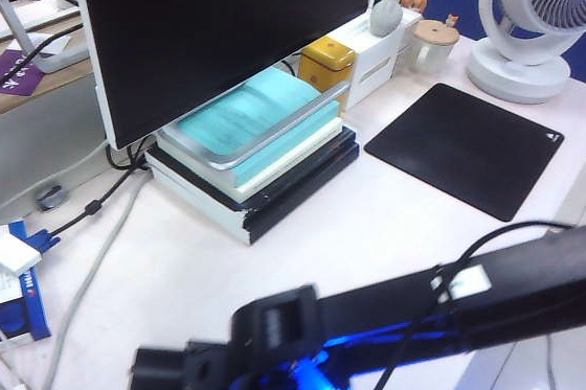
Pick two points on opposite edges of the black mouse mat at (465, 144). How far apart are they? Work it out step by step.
Real size ~ 27.1 cm
Edges: (402, 113), (537, 180)
Apparent size = sqrt((537 - 402)**2 + (180 - 113)**2) = 151 px
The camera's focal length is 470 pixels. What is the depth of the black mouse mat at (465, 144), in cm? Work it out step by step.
Depth = focal length * real size / apparent size = 470 * 27.1 / 151 = 84.4 cm
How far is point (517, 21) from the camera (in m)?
0.840
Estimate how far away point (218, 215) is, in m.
0.698
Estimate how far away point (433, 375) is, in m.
0.572
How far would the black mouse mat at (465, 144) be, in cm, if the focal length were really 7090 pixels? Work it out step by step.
Depth = focal length * real size / apparent size = 7090 * 27.1 / 151 = 1272.4 cm
